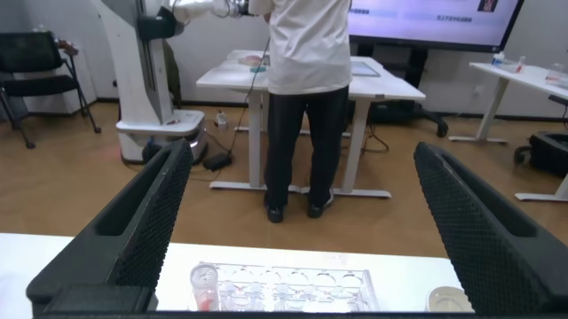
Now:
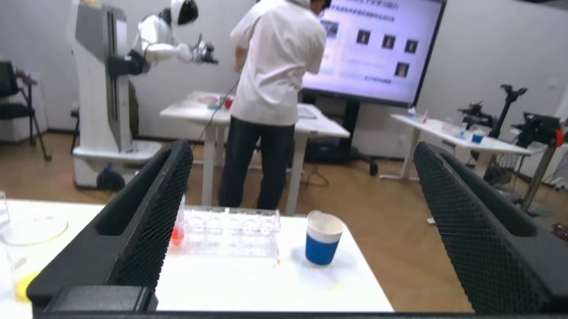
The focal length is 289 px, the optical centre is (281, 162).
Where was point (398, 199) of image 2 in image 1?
[474, 168]
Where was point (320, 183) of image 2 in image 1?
[379, 149]
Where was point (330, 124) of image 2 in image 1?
[397, 82]
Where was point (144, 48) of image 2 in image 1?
[171, 4]
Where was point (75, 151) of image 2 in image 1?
[118, 126]
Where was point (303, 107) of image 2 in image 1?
[359, 61]
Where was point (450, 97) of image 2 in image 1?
[553, 32]
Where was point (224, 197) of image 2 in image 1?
[270, 177]
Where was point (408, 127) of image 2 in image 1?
[492, 77]
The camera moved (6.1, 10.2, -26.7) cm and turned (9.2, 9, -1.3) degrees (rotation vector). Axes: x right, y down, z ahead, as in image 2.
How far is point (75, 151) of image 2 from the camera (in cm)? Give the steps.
Same point in image 1: (118, 126)
Lens distortion: small
With the camera's turn undone = (118, 126) rotated by (-9.2, -9, 1.3) degrees = (54, 167)
Disparity in x = 54 - 75 = -21 px
Pixels from centre = 54 - 281 = -227 px
Depth = (focal length * move right - pixels from centre * move ahead) / disparity = (289 * 6.1 - (-227) * (-26.7)) / (-21) = (1762.9 - 6060.9) / (-21) = -4298 / (-21) = 204.7 cm
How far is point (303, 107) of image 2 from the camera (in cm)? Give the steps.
Same point in image 1: (359, 61)
Lens distortion: small
With the camera's turn undone = (359, 61) rotated by (-9.2, -9, 1.3) degrees = (311, 114)
Disparity in x = 311 - 303 = 8 px, too small to triangulate
Estimated depth ≈ 266.5 cm
